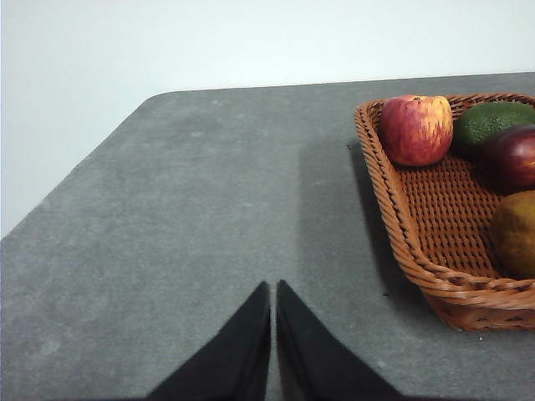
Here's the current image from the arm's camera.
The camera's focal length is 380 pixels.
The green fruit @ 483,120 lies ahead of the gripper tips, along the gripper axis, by 27 cm.
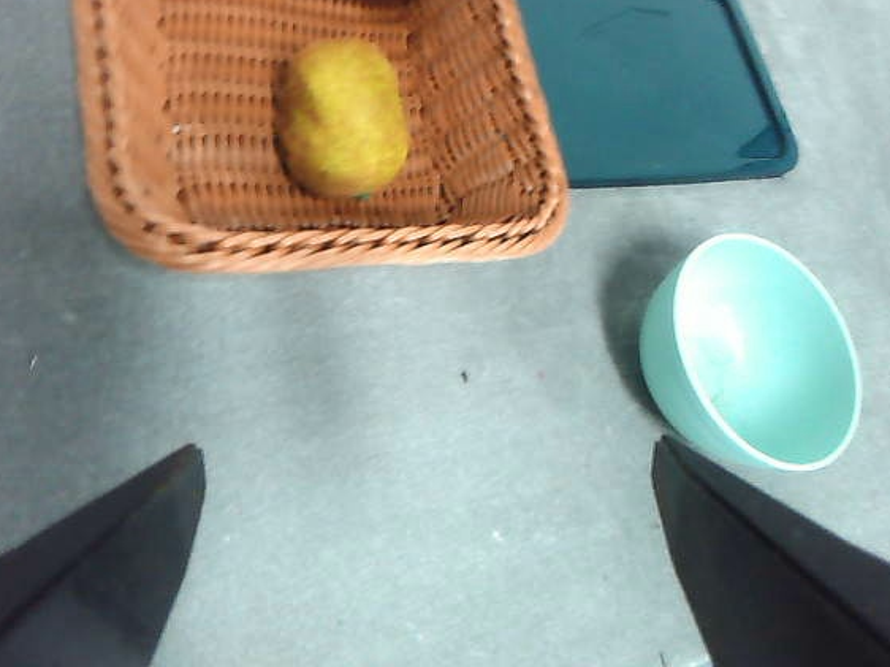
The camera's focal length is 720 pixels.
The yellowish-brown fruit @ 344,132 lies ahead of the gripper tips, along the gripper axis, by 20 cm.
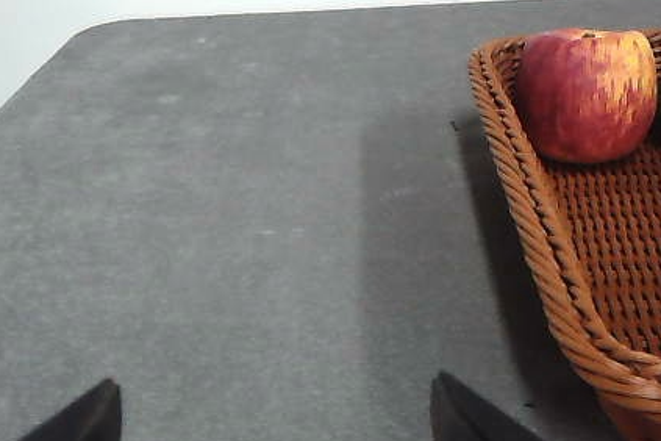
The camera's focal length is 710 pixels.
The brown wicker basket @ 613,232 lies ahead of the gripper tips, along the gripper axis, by 21 cm.
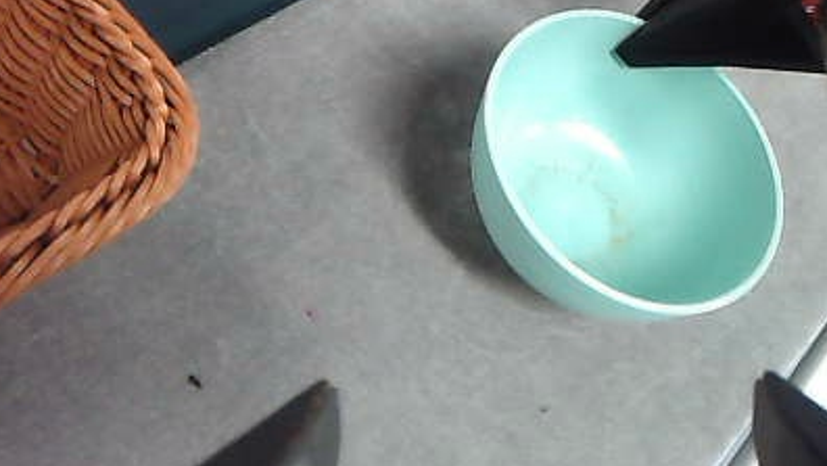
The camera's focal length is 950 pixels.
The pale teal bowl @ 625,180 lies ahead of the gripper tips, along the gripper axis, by 27 cm.
